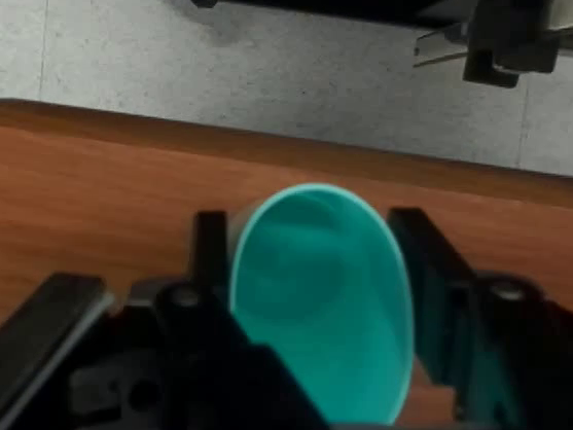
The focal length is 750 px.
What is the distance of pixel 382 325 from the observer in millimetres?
143

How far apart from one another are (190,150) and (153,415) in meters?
0.104

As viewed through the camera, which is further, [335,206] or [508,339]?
[335,206]

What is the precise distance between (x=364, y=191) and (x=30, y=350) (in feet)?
0.426

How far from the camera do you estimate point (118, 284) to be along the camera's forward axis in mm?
216

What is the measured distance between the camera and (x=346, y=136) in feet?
3.149

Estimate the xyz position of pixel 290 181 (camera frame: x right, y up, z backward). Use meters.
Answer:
(0.001, 0.010, -0.215)

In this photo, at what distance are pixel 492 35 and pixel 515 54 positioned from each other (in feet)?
0.042

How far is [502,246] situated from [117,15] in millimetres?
788

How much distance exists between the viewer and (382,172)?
219 mm

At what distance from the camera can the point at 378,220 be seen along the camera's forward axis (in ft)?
0.518

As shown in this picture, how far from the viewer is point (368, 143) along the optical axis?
3.161ft

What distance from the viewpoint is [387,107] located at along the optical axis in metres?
0.960

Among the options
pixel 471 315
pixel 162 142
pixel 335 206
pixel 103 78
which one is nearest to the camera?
pixel 471 315

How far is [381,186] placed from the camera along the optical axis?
21.7 centimetres

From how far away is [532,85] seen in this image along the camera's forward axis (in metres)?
0.972

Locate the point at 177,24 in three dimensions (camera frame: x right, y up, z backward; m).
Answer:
(-0.136, 0.239, -0.924)

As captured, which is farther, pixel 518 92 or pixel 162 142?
pixel 518 92

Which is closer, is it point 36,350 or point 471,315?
point 36,350

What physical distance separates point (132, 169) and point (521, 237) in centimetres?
11.1

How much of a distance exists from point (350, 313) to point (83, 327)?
0.064 meters

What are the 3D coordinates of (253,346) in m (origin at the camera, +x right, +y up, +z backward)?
(-0.005, -0.019, -0.111)

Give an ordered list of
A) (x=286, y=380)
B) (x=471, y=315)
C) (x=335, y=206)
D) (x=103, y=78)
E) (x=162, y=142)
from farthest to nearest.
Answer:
(x=103, y=78) > (x=162, y=142) > (x=335, y=206) > (x=471, y=315) > (x=286, y=380)
